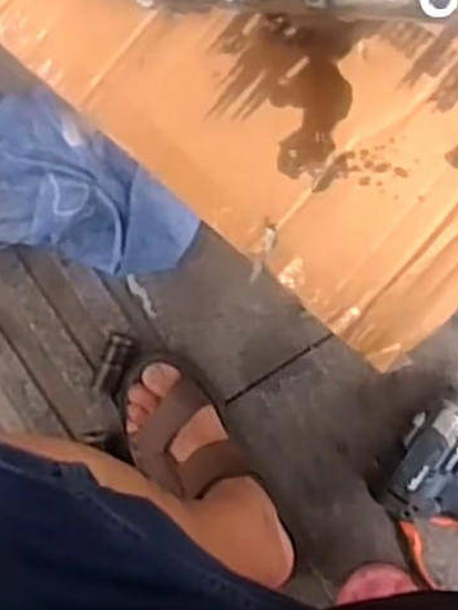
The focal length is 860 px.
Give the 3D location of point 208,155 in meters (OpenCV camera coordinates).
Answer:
(-0.011, -0.089, 0.521)

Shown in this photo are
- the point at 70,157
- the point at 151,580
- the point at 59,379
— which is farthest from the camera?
the point at 59,379

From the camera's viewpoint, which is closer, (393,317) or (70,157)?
(393,317)

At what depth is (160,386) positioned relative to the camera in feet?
2.792

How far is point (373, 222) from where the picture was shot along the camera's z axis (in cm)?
50.6

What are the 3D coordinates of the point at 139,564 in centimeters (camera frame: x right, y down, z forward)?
(-4.9, 14.5, 48.3)

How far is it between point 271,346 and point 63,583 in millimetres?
439

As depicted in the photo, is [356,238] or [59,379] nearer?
[356,238]

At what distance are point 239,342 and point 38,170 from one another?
0.827ft

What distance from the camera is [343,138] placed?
0.510m

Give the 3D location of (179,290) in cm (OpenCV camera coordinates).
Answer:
(-4.9, -1.4, 88.4)

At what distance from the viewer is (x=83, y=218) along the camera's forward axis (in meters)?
0.860

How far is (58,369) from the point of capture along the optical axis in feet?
2.962

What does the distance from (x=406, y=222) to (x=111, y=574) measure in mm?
261

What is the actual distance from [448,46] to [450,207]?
0.095m

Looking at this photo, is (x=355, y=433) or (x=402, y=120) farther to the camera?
(x=355, y=433)

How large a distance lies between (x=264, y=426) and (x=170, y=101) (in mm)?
440

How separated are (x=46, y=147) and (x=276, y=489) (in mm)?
402

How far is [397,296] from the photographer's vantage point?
0.499 m

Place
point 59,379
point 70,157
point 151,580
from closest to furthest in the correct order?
point 151,580
point 70,157
point 59,379

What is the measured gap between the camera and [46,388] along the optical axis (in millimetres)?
906

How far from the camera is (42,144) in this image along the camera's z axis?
82.5cm

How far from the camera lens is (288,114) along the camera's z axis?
51.6 centimetres
